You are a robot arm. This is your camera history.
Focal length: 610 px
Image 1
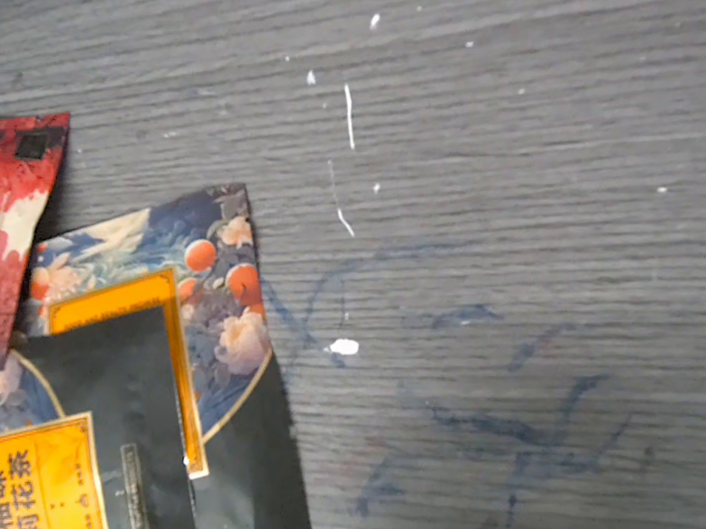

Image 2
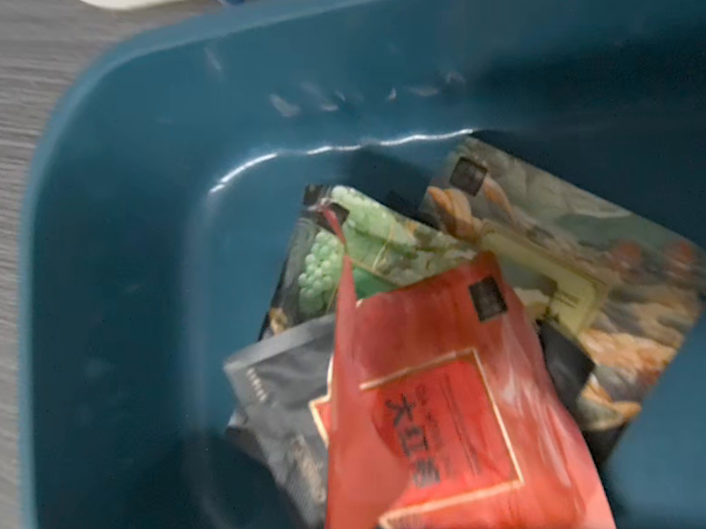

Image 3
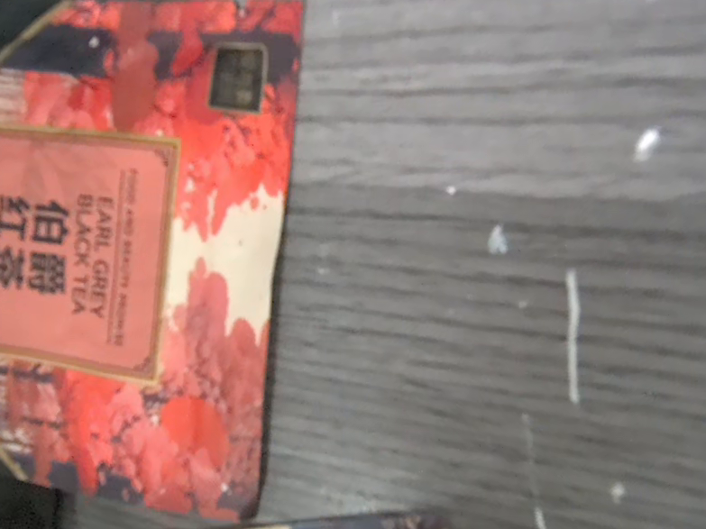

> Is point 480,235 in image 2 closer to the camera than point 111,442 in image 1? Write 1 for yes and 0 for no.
0
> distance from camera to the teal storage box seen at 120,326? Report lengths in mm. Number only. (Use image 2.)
197
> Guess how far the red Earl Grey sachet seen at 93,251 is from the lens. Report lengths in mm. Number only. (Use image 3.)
102
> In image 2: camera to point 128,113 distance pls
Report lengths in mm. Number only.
171
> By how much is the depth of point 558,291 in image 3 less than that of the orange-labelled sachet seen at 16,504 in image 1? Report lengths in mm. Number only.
56
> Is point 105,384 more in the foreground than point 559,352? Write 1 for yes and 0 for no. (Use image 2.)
0
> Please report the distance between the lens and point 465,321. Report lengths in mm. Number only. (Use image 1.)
139
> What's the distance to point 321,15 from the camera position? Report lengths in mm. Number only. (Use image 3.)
94
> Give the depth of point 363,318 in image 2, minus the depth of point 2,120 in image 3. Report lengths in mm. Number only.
63
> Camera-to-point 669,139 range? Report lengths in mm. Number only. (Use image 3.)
77
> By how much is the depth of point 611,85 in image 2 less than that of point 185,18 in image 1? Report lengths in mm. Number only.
28
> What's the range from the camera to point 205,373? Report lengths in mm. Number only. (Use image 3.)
97
